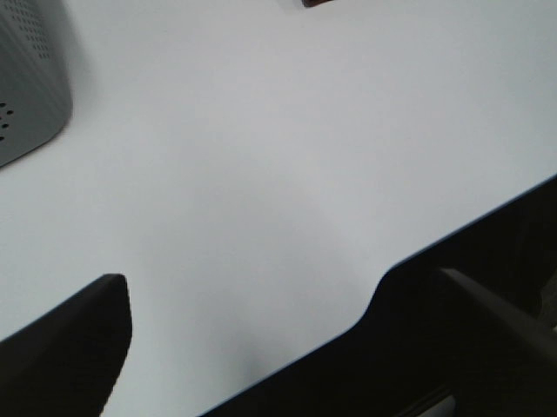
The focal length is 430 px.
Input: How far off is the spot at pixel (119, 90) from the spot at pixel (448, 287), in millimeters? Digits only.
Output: 394
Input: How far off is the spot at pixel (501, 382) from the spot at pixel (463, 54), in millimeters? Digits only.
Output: 409
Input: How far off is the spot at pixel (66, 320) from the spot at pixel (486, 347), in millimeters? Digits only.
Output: 89
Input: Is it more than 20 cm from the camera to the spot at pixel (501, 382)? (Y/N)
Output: N.
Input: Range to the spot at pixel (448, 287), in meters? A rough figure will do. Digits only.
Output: 0.11
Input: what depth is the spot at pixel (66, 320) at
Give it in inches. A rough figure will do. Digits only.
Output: 4
